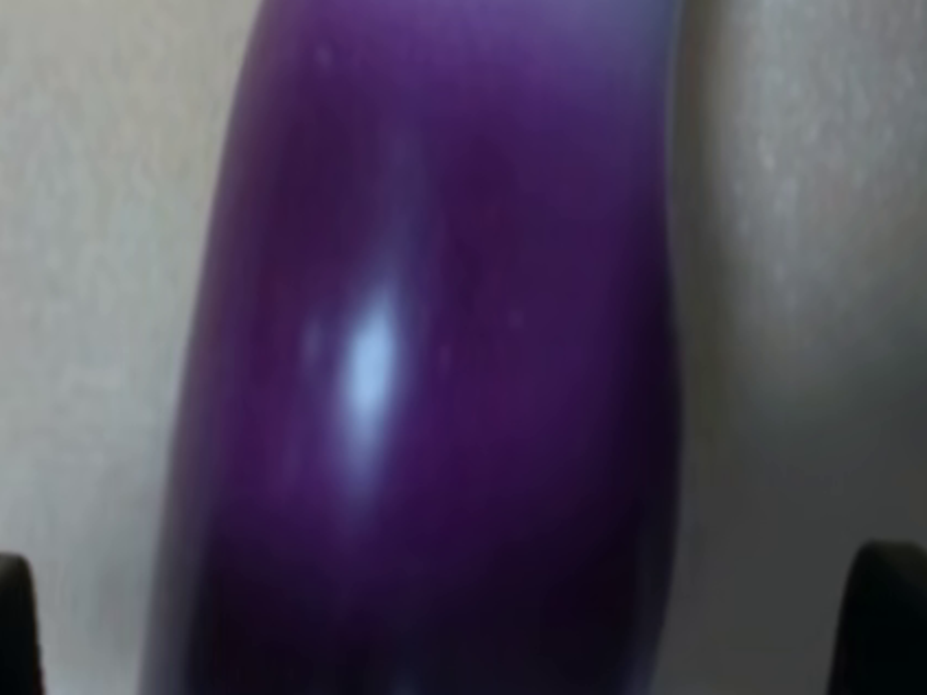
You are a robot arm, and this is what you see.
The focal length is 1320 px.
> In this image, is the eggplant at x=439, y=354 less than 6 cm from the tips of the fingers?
Yes
